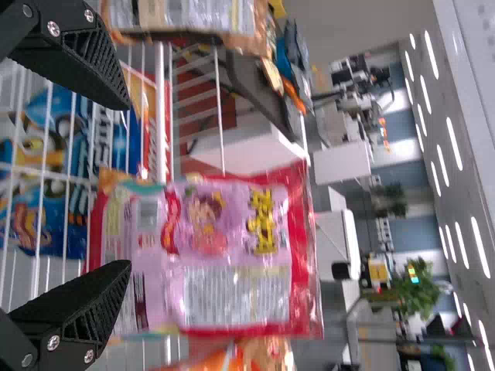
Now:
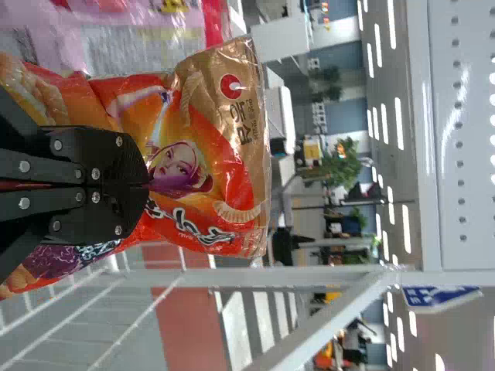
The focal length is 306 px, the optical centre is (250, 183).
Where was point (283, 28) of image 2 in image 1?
[344, 152]
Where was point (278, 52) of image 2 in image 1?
[340, 174]
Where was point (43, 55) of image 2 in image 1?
[148, 298]
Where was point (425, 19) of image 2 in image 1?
out of view
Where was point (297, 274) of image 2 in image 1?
out of view
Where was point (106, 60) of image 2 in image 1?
[199, 297]
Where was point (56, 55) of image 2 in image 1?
[158, 297]
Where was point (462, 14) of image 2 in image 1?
out of view
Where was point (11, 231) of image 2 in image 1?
out of view
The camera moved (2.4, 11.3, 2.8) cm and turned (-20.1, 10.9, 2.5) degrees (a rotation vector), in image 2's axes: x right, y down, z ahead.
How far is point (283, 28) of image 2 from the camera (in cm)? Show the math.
In image 1: (344, 152)
Lens distortion: small
Without the rotation = (344, 152) rotated by (20.1, -10.9, -2.5) degrees = (285, 35)
Shift in y = 35 - 28 = 7 px, too small to triangulate
Depth by eye ≈ 449.8 cm
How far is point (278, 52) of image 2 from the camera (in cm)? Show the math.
In image 1: (340, 174)
Lens distortion: small
Without the rotation = (340, 174) rotated by (20.1, -10.9, -2.5) degrees = (280, 60)
Shift in y = 60 - 52 = 8 px, too small to triangulate
Depth by eye ≈ 458.8 cm
